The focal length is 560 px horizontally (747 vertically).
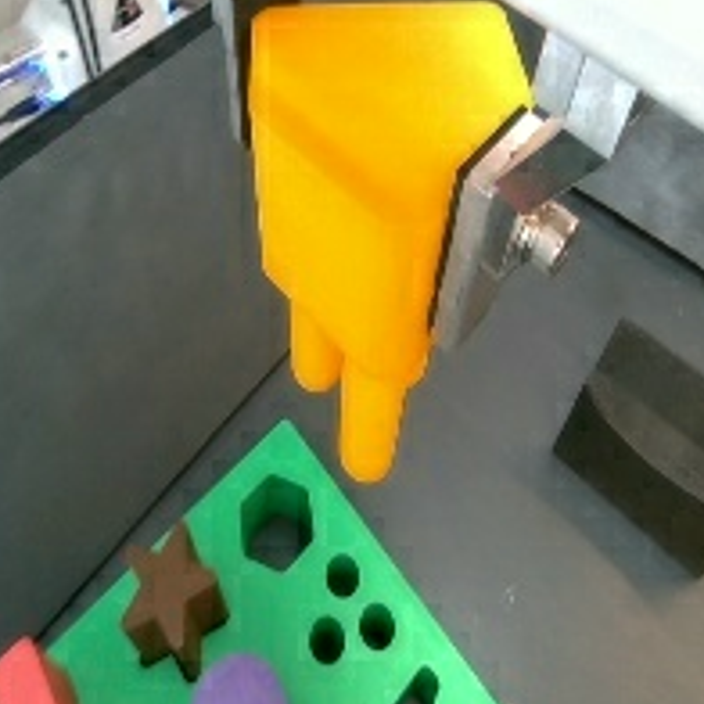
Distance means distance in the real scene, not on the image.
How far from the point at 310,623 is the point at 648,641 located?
23.9 cm

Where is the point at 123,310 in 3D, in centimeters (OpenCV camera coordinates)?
(-17.0, -2.3, 40.9)

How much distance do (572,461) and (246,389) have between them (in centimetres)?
26.8

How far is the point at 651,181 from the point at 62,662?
1.950ft

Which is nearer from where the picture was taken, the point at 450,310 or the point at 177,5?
the point at 450,310

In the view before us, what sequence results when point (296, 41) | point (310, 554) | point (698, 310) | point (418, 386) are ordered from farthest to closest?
point (698, 310), point (418, 386), point (310, 554), point (296, 41)

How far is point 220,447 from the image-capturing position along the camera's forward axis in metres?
0.458

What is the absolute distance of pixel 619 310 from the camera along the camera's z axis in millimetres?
540

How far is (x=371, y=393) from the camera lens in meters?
0.169

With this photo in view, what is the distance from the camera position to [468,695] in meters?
0.340

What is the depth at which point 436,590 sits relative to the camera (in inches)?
16.40

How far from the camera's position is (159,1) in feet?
1.968

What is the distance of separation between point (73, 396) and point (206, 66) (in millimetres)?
220

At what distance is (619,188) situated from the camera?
58.6 cm

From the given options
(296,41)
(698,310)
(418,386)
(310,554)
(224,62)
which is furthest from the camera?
(698,310)

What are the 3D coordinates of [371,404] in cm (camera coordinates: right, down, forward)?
(0.6, 1.2, 17.2)

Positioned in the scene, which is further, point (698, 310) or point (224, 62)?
point (698, 310)

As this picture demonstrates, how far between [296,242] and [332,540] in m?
0.254

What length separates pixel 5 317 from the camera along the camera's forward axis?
1.190ft

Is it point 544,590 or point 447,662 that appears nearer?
point 447,662

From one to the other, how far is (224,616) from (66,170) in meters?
0.254

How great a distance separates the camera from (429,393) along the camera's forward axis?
49.1 centimetres

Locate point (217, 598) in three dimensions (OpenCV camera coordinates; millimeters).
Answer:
(-78, 106, 324)
